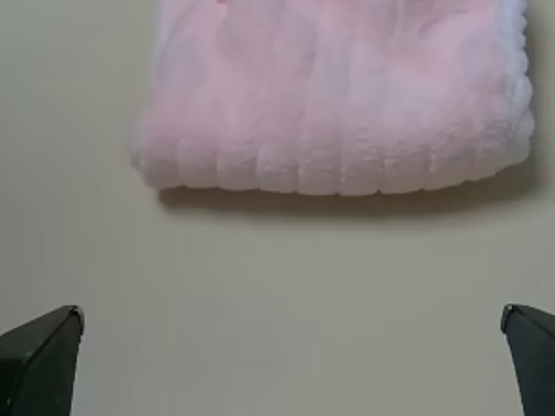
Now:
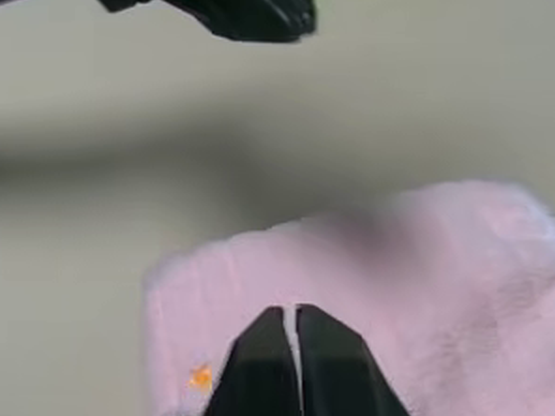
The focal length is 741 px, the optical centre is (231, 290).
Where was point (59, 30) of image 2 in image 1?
out of view
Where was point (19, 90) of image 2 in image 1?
out of view
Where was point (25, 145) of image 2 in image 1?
out of view
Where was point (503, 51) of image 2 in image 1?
out of view
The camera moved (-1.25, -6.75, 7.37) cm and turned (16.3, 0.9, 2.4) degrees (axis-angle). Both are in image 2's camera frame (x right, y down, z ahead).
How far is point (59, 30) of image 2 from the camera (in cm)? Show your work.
In image 1: out of view, so can't triangulate
Estimated depth ≈ 44.7 cm
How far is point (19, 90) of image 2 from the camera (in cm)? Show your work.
In image 1: out of view, so can't triangulate
Estimated depth ≈ 40.8 cm
